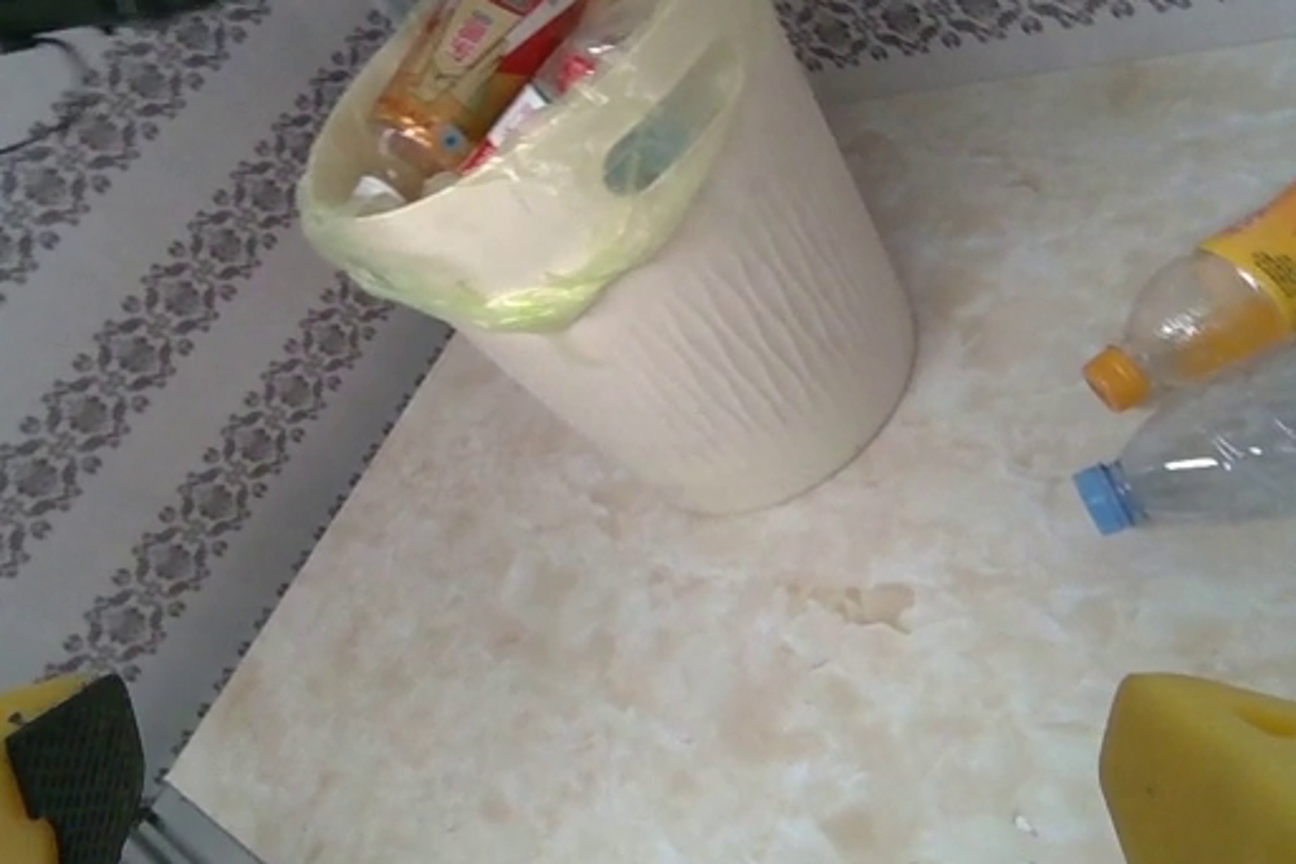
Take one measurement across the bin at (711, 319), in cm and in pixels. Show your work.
Physical size ~ 23.4 cm
Opposite edges: (415, 307), (832, 137)
Size in pixels = sqrt((832 - 415)**2 + (307 - 137)**2) = 450 px
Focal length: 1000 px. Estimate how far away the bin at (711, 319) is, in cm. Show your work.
Depth = focal length * physical size / size in pixels = 1000 * 23.4 / 450 = 52.0 cm
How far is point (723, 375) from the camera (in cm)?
51.7
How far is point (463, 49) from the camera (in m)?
0.543
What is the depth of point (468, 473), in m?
0.800
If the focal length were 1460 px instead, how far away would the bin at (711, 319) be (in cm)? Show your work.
Depth = focal length * physical size / size in pixels = 1460 * 23.4 / 450 = 75.9 cm
